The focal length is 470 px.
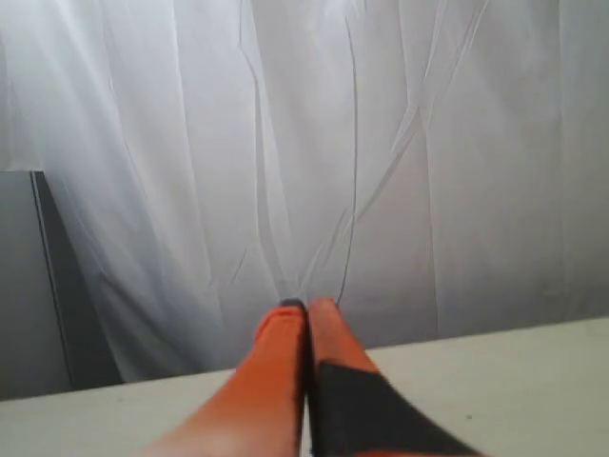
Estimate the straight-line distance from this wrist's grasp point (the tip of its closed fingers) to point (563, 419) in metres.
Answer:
0.57

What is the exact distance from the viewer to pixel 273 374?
0.08m

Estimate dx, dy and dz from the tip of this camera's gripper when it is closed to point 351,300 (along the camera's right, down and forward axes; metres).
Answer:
(0.089, 0.142, 0.760)

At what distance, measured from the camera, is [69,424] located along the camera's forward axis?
2.034 feet

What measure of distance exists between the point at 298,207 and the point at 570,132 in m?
0.50

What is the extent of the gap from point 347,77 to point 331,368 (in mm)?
752

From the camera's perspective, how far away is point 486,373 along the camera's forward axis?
65.9 cm

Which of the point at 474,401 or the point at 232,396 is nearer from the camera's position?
the point at 232,396

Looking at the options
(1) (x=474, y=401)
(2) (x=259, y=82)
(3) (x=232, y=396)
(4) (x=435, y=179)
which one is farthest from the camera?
(4) (x=435, y=179)

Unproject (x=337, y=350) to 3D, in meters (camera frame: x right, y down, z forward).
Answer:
(0.006, 0.027, 0.089)

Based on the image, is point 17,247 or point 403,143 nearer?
point 403,143

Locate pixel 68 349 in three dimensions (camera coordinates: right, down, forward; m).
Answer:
(-0.526, 0.318, 1.058)

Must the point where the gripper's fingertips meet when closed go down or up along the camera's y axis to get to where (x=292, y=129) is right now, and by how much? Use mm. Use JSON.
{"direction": "up", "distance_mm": 165}

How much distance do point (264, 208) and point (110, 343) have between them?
1.599ft

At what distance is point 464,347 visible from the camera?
2.417ft

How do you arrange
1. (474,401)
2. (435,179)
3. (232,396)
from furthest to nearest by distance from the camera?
(435,179)
(474,401)
(232,396)

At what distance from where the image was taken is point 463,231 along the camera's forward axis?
0.87 metres

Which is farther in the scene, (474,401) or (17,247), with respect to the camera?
(17,247)

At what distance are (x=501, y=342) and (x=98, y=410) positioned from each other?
1.980 ft

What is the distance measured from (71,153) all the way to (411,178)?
60.1 centimetres

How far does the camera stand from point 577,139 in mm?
840

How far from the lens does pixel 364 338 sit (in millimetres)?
899

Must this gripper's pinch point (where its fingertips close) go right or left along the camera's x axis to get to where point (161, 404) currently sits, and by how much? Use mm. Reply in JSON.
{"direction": "left", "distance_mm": 196}

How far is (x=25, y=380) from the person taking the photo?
3.297 feet

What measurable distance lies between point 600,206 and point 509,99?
270mm

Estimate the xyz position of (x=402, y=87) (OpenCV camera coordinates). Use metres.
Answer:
(0.168, -0.205, 0.801)

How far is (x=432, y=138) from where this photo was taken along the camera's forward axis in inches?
32.55
